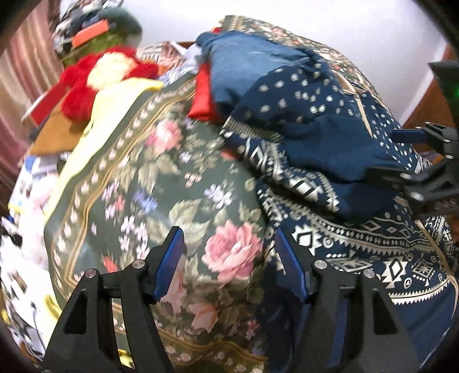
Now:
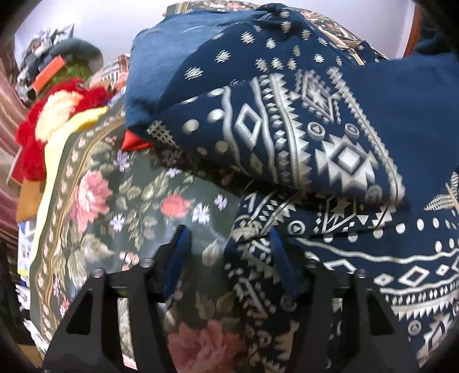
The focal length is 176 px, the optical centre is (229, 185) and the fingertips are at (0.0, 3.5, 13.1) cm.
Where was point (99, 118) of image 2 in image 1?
[164, 88]
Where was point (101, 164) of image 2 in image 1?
[176, 118]
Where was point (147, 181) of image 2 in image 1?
[210, 138]
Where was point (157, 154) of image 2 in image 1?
[216, 126]
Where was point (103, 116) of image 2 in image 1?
[166, 88]
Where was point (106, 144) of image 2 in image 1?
[178, 107]
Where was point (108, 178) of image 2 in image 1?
[181, 128]
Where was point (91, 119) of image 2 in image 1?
[155, 86]
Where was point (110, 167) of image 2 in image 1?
[183, 122]
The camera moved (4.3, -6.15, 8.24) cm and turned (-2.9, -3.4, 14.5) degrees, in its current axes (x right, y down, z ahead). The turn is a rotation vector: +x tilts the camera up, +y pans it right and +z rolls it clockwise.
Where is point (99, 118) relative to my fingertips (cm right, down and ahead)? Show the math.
In image 1: (164, 88)
Lens distortion: too large to triangulate
Estimated depth ~ 19.4 cm
Right of the camera ~ -19.2 cm
Down from the camera ~ -9.8 cm
Offset = (right, down, depth) - fingertips = (-19.2, -9.8, 19.4) - (0.0, 3.5, 13.1) = (-19.2, -13.3, 6.3) cm
Between the fingers? no
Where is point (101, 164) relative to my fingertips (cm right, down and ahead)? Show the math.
In image 1: (176, 118)
Lens distortion: too large to triangulate
Estimated depth ~ 13.7 cm
Right of the camera ~ -12.5 cm
Down from the camera ~ -2.0 cm
Offset = (right, down, depth) - fingertips = (-12.5, -2.0, 13.7) - (0.0, 3.5, 13.1) = (-12.5, -5.5, 0.6) cm
Between the fingers? no
